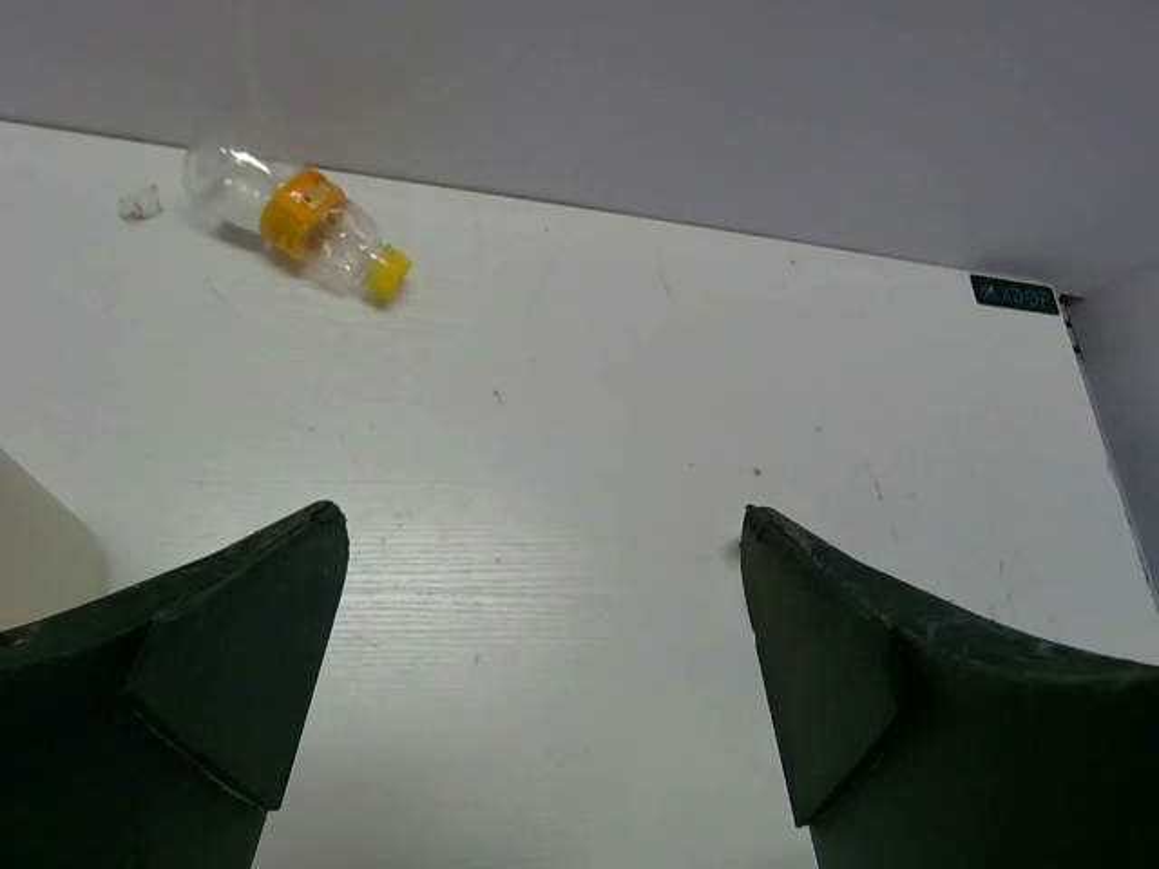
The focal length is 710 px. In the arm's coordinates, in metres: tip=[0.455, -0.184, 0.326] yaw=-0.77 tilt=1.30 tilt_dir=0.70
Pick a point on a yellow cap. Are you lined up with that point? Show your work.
Yellow cap: at (392, 263)
Spot straight below the gripper: (383, 659)
Error right in the image ≈ -0.025 m
Error up in the image ≈ 0.245 m
Image right, in the arm's axes = (cos(yaw), sin(yaw)) = (cos(-0.77), sin(-0.77)) = (0.718, -0.696)
Image up, in the arm's axes = (-sin(yaw), cos(yaw)) = (0.696, 0.718)
Move = error right × image right + error up × image up = -0.025 × (0.718, -0.696) + 0.245 × (0.696, 0.718) = (0.153, 0.193) m
Goal = tip + move = (0.455, -0.184) + (0.153, 0.193) = (0.608, 0.009) m
Length of the move = √(0.153² + 0.193²) = 0.246 m
Lined up (within 0.02 m)? 0.246 ≥ 0.02, so no
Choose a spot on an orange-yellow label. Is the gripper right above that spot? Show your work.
Orange-yellow label: at (303, 209)
Spot straight below the gripper: (383, 659)
Error right in the image ≈ -0.082 m
Error up in the image ≈ 0.260 m
Image right, in the arm's axes = (cos(yaw), sin(yaw)) = (cos(-0.77), sin(-0.77)) = (0.718, -0.696)
Image up, in the arm's axes = (-sin(yaw), cos(yaw)) = (0.696, 0.718)
Move = error right × image right + error up × image up = -0.082 × (0.718, -0.696) + 0.260 × (0.696, 0.718) = (0.122, 0.244) m
Goal = tip + move = (0.455, -0.184) + (0.122, 0.244) = (0.577, 0.060) m
Length of the move = √(0.122² + 0.244²) = 0.273 m
Lined up (within 0.02 m)? 0.273 ≥ 0.02, so no
